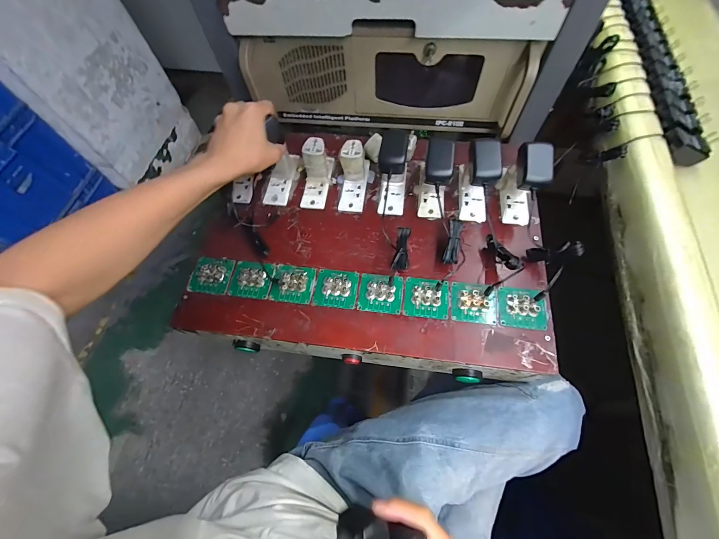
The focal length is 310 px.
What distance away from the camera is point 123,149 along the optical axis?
1.230 m

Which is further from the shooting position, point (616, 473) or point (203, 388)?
point (203, 388)

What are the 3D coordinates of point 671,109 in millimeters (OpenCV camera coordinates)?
(541, -278, 537)

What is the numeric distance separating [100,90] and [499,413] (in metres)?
1.551

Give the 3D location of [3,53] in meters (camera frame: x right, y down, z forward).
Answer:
(-0.966, -0.587, 0.838)

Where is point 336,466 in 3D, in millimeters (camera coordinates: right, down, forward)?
(-33, 286, 448)

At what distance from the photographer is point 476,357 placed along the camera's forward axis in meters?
0.431

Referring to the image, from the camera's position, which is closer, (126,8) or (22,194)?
(22,194)

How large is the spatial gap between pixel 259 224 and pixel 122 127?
1.123m

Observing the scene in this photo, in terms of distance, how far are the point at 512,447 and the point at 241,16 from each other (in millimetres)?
735

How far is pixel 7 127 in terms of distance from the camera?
0.928 metres

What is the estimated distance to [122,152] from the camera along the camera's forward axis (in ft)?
4.032

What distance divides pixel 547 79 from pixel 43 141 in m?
1.446

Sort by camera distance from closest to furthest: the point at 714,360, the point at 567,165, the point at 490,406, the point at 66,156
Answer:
the point at 714,360 → the point at 490,406 → the point at 567,165 → the point at 66,156

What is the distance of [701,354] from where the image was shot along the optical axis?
0.360 m

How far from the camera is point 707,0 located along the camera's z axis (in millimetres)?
730

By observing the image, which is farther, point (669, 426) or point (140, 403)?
point (140, 403)

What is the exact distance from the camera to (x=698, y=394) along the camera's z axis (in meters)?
0.345

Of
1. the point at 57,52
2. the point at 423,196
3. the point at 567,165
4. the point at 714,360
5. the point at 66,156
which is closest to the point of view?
the point at 714,360

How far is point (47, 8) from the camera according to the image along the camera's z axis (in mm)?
924

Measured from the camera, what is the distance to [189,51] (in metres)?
1.386

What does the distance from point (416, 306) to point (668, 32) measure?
0.792m

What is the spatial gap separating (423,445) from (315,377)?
0.699 metres
